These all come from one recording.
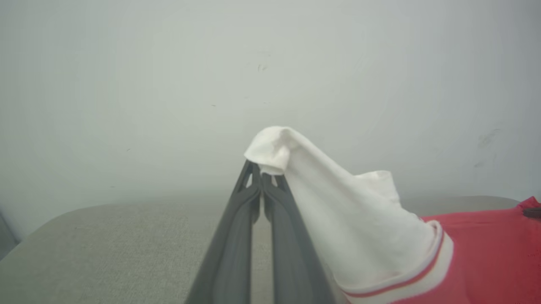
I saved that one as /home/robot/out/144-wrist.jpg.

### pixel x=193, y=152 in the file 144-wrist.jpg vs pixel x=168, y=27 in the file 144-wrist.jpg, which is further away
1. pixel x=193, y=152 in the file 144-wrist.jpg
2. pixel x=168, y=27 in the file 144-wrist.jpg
1

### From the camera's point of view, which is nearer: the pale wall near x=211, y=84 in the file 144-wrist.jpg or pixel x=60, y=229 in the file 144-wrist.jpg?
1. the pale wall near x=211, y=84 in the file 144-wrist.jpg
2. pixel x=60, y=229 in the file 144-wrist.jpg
2

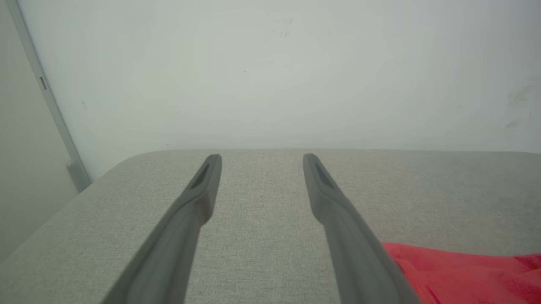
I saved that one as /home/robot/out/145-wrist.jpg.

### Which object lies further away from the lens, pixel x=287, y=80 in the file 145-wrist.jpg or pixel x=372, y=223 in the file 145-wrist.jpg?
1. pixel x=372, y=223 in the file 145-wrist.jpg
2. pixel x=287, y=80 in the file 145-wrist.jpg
2

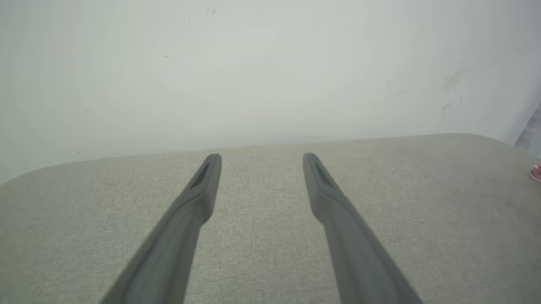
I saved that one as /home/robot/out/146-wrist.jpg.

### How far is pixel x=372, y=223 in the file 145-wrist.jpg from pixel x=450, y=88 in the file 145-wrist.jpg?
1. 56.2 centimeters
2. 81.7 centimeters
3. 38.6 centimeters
1

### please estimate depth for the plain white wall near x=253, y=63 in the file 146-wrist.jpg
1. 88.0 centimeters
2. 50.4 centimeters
2

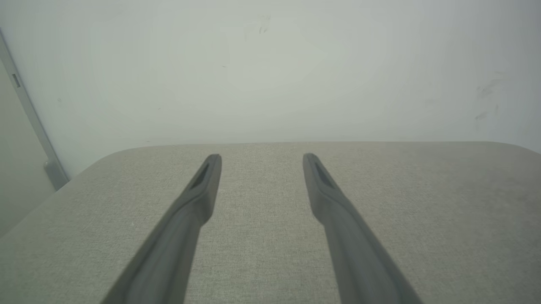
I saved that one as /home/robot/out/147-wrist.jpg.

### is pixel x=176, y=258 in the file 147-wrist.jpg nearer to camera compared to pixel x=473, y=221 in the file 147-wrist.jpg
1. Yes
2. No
1

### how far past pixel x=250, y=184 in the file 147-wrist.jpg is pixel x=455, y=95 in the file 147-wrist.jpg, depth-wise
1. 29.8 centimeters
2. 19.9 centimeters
1

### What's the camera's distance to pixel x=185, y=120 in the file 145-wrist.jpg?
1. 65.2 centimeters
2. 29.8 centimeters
1

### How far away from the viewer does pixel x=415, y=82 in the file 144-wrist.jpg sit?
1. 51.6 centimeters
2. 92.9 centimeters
1

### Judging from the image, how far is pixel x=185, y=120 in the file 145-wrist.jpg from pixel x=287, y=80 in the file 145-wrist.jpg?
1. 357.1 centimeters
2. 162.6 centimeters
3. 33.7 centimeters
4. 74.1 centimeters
3

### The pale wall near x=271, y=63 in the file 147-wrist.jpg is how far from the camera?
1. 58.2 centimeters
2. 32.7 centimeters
1

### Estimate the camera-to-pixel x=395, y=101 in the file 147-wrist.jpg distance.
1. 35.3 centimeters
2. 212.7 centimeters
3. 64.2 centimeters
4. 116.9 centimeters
3

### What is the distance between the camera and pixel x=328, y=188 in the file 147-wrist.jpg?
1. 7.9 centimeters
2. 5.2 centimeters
1

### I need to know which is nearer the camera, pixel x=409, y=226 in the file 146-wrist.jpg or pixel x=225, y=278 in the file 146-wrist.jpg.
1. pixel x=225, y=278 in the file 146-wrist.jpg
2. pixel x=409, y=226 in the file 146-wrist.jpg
1

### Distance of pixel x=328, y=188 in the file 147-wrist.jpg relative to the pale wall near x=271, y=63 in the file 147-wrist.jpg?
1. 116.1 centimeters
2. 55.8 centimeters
2

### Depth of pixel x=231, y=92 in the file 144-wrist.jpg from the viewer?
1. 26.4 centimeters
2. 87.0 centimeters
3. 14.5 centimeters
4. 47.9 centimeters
4

